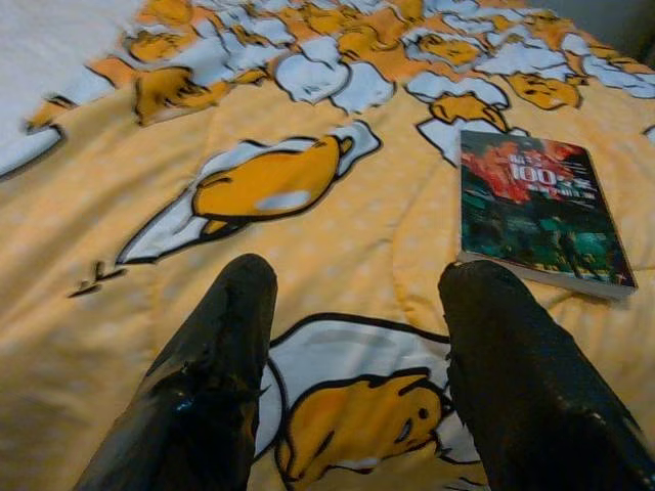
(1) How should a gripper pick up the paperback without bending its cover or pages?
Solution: Grip it firmly across its closed thickness.
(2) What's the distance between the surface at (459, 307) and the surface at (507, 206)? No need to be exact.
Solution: 33 centimetres
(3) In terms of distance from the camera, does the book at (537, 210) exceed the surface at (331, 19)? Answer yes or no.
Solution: No
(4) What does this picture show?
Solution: Two dark gripper fingers reach over a yellow fabric printed with cartoon egg characters, with a dark green and red book lying on the right.
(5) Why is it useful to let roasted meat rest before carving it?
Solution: Resting helps the meat hold on to its juices when it is cut.
